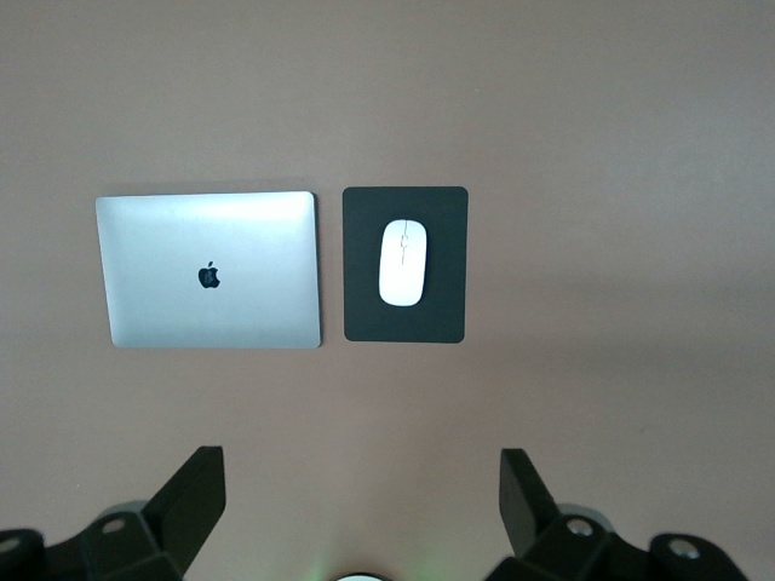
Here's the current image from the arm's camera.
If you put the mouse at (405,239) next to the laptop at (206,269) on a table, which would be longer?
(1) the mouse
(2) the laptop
(2) the laptop
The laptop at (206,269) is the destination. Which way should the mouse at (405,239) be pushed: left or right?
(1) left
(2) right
(1) left
